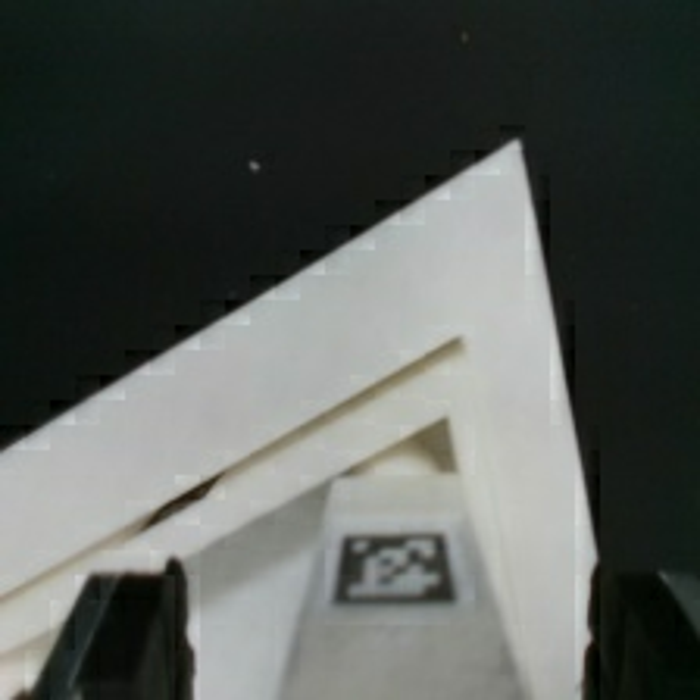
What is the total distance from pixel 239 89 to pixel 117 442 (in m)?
0.06

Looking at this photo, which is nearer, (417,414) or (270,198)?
(417,414)

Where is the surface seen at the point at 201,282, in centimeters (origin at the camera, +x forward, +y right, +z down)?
(14.6, -4.5, -1.0)

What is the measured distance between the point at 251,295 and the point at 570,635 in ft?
0.32

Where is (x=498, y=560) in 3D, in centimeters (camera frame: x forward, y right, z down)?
(11.7, 3.4, 2.9)

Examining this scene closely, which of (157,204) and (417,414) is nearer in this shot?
(417,414)

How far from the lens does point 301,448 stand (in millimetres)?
118

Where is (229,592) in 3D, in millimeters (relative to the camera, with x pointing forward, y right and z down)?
(149, -38, 42)

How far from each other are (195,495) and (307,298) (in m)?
0.04

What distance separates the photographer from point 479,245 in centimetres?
11.2

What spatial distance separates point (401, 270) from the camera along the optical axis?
0.371ft

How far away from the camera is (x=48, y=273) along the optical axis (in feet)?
0.49

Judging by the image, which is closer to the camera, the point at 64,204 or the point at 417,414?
the point at 417,414

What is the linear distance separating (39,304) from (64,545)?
50 millimetres

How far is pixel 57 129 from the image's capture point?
0.15m

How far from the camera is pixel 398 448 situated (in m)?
0.12

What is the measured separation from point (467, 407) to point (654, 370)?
6.2cm

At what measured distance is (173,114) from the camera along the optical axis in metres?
0.14

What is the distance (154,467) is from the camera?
0.12 meters

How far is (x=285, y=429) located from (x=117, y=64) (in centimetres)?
8.2

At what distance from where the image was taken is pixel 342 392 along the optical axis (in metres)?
0.12
